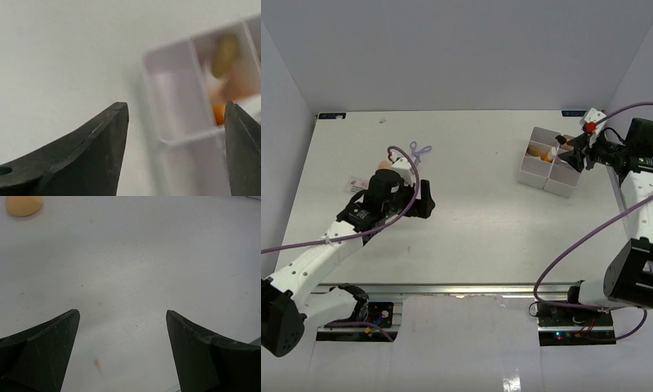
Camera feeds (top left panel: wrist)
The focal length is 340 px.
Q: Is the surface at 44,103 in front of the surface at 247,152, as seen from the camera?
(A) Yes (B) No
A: B
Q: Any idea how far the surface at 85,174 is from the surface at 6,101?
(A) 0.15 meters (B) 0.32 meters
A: B
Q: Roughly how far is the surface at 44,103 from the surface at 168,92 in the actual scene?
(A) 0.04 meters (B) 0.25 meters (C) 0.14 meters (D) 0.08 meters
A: C
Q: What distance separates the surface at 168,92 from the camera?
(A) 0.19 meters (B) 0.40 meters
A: B
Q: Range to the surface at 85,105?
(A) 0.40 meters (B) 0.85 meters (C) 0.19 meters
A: A
